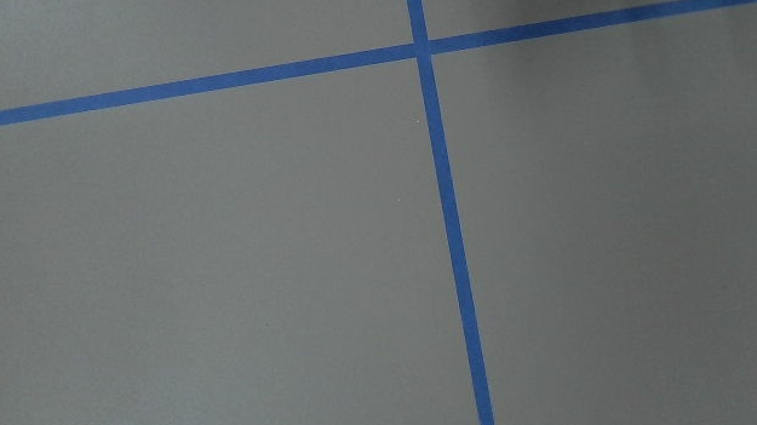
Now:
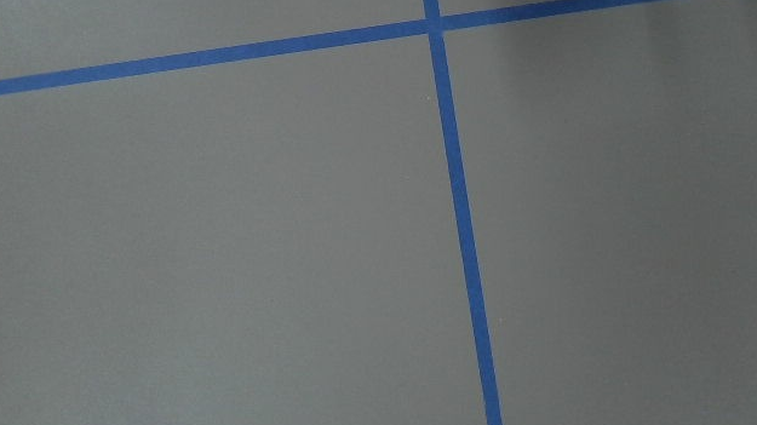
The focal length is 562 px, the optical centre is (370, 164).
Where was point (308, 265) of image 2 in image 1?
[302, 289]
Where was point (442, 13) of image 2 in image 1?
[430, 37]
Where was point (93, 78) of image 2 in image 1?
[86, 107]
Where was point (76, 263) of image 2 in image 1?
[72, 291]
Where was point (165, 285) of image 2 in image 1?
[160, 311]
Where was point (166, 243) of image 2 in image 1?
[161, 270]
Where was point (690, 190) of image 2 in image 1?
[681, 207]
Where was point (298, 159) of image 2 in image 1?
[290, 184]
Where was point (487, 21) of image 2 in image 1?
[475, 43]
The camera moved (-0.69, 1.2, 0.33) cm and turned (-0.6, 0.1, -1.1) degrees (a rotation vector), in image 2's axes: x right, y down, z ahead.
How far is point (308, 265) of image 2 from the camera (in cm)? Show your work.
Same point in image 1: (302, 289)
Lens distortion: small
With the camera's turn undone = (302, 289) rotated by (0.6, -0.1, 1.1) degrees = (299, 282)
Shift in y = 282 - 265 = 17 px
Pixels from centre = 282 - 164 = 118 px
Depth = (focal length × move down - pixels from centre × move ahead) / shift = (562 × 1.2 - 118 × 0.33) / 17 = (674.4 - 38.94) / 17 = 635.46 / 17 = 37.4 cm
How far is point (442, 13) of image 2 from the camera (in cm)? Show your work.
Same point in image 1: (430, 37)
Lens distortion: small
With the camera's turn undone = (430, 37) rotated by (0.6, -0.1, 1.1) degrees = (432, 32)
Shift in y = 32 - 13 = 19 px
Pixels from centre = 32 - 164 = -132 px
Depth = (focal length × move down - pixels from centre × move ahead) / shift = (562 × 1.2 - (-132) × 0.33) / 19 = (674.4 - (-43.56)) / 19 = 717.96 / 19 = 37.8 cm
